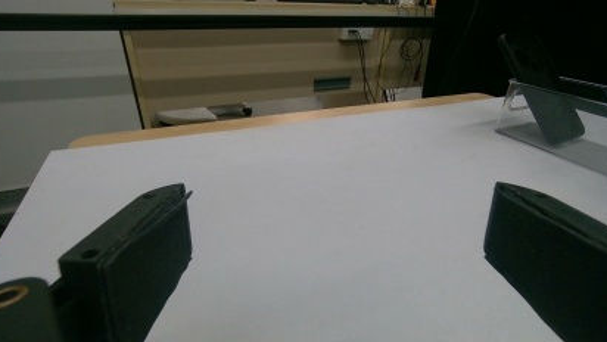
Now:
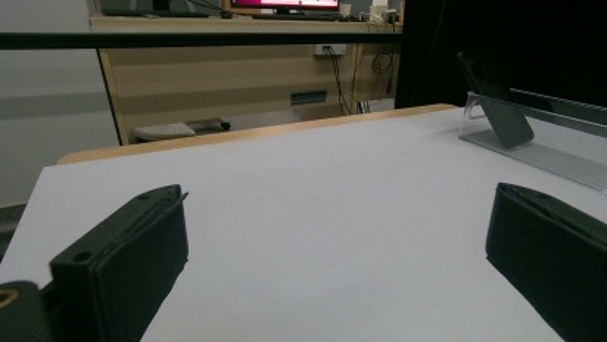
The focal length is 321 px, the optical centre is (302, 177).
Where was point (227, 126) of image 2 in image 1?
[249, 111]
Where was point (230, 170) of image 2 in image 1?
[243, 159]
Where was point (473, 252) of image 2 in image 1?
hidden
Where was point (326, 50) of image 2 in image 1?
[352, 35]
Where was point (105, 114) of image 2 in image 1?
[127, 97]
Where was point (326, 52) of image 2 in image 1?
[352, 36]
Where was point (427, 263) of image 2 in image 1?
[457, 276]
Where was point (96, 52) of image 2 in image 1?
[120, 34]
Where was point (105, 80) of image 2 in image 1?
[128, 63]
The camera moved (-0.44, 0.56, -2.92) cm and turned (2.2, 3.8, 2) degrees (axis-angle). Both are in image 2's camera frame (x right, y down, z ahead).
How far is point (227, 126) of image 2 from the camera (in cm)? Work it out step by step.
Same point in image 1: (249, 111)
Lens distortion: small
Without the rotation = (249, 111) rotated by (-2.2, -3.8, -2) degrees = (225, 125)
Shift in x = 225 - 227 = -2 px, too small to triangulate
Depth: about 210.3 cm
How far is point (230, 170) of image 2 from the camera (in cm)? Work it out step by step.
Same point in image 1: (243, 159)
Lens distortion: small
Without the rotation = (243, 159) rotated by (-2.2, -3.8, -2) degrees = (220, 174)
Shift in x = 220 - 230 = -10 px
Pixels from centre = 220 - 302 = -82 px
Depth = (focal length * move right - pixels from centre * move ahead) / shift = (321 * (-0.44) - (-82) * (-2.92)) / (-10) = (-141.24 - 239.44) / (-10) = -380.68 / (-10) = 38.1 cm
